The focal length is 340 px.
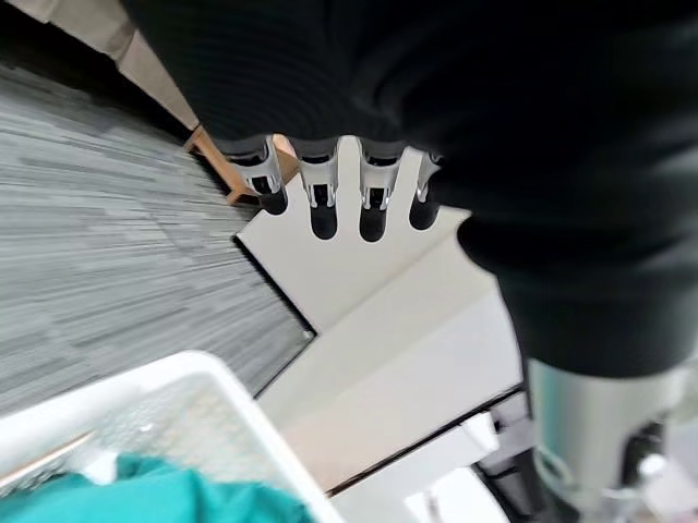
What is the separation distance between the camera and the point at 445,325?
362mm

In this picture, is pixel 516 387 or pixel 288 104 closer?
pixel 288 104

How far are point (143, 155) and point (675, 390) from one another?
162.9cm

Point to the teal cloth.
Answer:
(153, 489)

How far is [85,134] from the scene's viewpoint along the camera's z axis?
44.59 inches

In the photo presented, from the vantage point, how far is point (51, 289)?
0.74m

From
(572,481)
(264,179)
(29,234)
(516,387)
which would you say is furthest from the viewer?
(29,234)

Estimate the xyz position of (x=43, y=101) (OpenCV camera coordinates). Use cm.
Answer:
(-99.2, -57.7, 106.2)

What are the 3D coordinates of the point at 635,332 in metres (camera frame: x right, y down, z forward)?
(0.056, 0.010, 0.068)

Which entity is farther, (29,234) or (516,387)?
(29,234)

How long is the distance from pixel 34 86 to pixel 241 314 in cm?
97.9

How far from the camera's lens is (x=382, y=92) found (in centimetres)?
6.2

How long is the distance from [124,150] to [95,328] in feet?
2.62

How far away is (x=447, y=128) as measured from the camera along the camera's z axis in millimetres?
61

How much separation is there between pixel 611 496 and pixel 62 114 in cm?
156.3

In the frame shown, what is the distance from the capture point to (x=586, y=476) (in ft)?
0.32

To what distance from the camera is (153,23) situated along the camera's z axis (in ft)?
0.21

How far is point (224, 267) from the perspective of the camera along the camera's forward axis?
4.237ft
